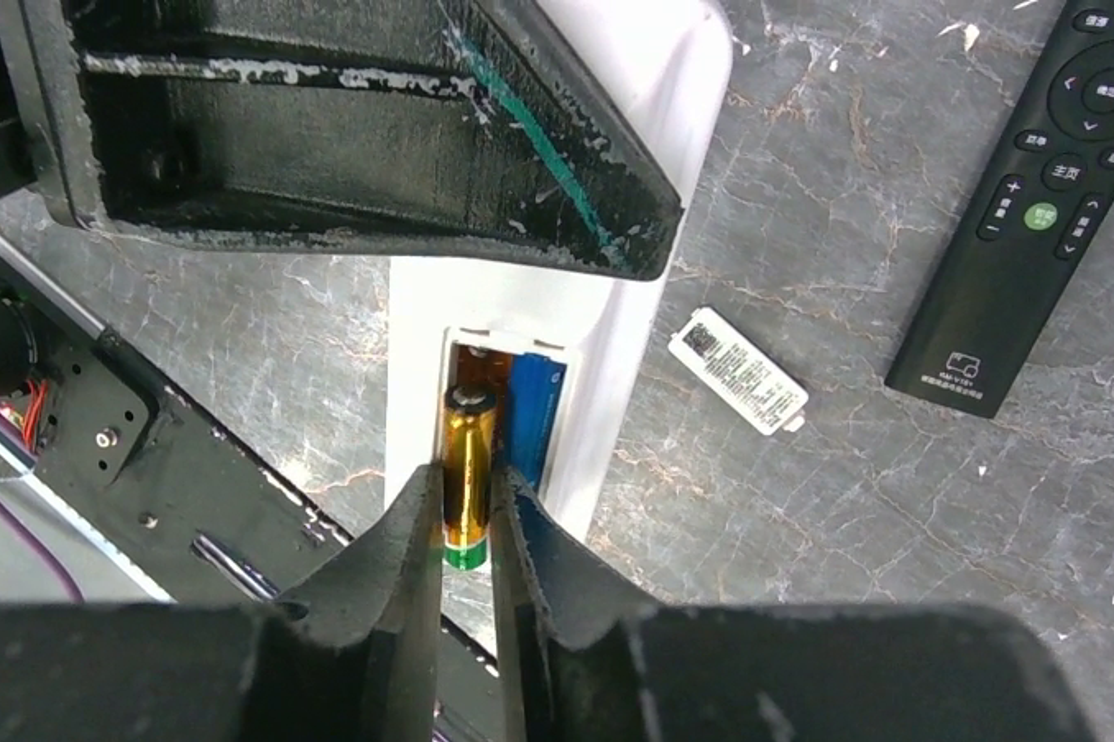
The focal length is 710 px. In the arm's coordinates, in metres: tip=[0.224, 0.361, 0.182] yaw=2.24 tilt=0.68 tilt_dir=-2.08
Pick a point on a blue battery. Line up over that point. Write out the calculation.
Blue battery: pixel (538, 373)
Where the gripper would land: (466, 476)
Gap right in the image ≈ 0.016 m
Gap up in the image ≈ 0.025 m
Image right, in the arm's axes = (cos(yaw), sin(yaw)) = (cos(2.24), sin(2.24)) = (-0.620, 0.784)
Image up, in the arm's axes = (-sin(yaw), cos(yaw)) = (-0.784, -0.620)
Move = gap right · image right + gap up · image up = 0.016 · (-0.620, 0.784) + 0.025 · (-0.784, -0.620) = (-0.030, -0.003) m
Target = tip + move = (0.224, 0.361) + (-0.030, -0.003) = (0.194, 0.358) m
Length of the move = √((-0.030)² + (-0.003)²) = 0.030 m
Lined up to begin with (within 0.02 m)? 0.030 ≥ 0.02, so no
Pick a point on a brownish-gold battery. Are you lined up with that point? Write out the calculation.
Brownish-gold battery: pixel (470, 401)
Where the gripper would land: (466, 476)
Gap right in the image ≈ 0.004 m
Gap up in the image ≈ 0.020 m
Image right, in the arm's axes = (cos(yaw), sin(yaw)) = (cos(2.24), sin(2.24)) = (-0.620, 0.784)
Image up, in the arm's axes = (-sin(yaw), cos(yaw)) = (-0.784, -0.620)
Move = gap right · image right + gap up · image up = 0.004 · (-0.620, 0.784) + 0.020 · (-0.784, -0.620) = (-0.018, -0.009) m
Target = tip + move = (0.224, 0.361) + (-0.018, -0.009) = (0.206, 0.352) m
Length of the move = √((-0.018)² + (-0.009)²) = 0.02012 m
Lined up (within 0.02 m)? 0.02012 ≥ 0.02, so no
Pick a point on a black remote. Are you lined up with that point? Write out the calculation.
Black remote: pixel (1095, 97)
Where the gripper would land: (466, 476)
Gap right in the image ≈ 0.161 m
Gap up in the image ≈ 0.089 m
Image right, in the arm's axes = (cos(yaw), sin(yaw)) = (cos(2.24), sin(2.24)) = (-0.620, 0.784)
Image up, in the arm's axes = (-sin(yaw), cos(yaw)) = (-0.784, -0.620)
Move = gap right · image right + gap up · image up = 0.161 · (-0.620, 0.784) + 0.089 · (-0.784, -0.620) = (-0.170, 0.071) m
Target = tip + move = (0.224, 0.361) + (-0.170, 0.071) = (0.054, 0.432) m
Length of the move = √((-0.170)² + 0.071²) = 0.184 m
Lined up (within 0.02 m)? 0.184 ≥ 0.02, so no
